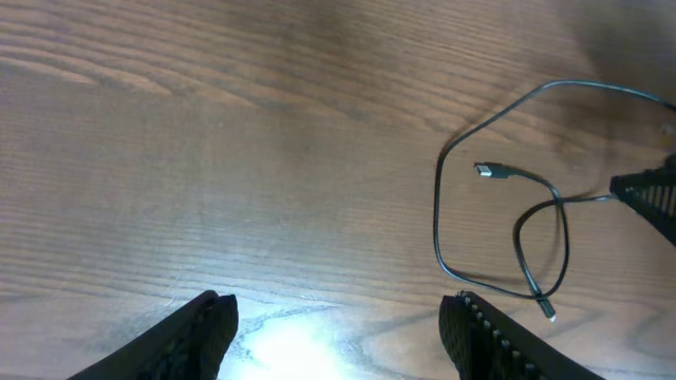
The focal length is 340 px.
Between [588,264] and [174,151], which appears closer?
[174,151]

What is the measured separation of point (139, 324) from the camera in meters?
0.29

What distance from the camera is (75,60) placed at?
0.946 feet

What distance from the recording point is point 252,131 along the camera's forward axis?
0.32 m

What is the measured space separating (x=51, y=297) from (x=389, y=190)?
0.31 metres

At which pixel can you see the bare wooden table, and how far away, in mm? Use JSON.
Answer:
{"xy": [212, 158], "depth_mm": 309}

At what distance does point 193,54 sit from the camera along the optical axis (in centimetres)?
30.8

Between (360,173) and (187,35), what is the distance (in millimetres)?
202

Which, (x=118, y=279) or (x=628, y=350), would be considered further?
(x=628, y=350)

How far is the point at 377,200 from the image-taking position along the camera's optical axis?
1.110 feet

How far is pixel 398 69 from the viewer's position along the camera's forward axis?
0.35 metres

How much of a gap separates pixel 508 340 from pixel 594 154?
0.42 m

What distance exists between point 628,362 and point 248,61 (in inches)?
20.92

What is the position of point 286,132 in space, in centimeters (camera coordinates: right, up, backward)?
(-5.1, 5.5, -32.2)

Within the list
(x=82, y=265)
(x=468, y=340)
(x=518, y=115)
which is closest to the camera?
(x=468, y=340)

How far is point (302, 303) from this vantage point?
1.055ft

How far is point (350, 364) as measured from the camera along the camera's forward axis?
329 mm

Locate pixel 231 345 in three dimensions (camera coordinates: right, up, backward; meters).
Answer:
(-0.098, -0.140, -0.308)
